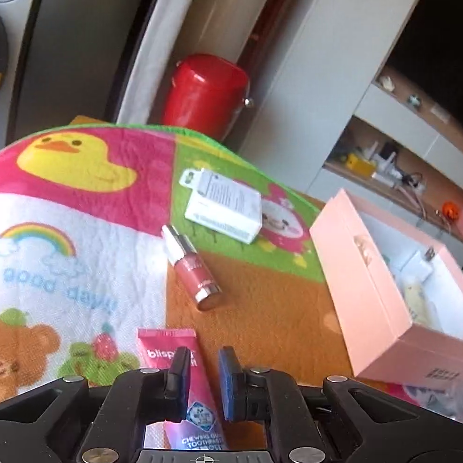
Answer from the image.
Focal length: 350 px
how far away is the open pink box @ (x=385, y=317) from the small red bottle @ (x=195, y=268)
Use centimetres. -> 14.7
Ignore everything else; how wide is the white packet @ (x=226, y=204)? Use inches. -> 2.7
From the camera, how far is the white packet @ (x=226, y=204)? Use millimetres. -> 312
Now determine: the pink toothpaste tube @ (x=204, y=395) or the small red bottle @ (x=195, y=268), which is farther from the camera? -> small red bottle
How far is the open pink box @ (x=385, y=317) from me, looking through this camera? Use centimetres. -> 23.9
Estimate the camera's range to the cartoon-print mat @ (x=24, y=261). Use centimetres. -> 20.3
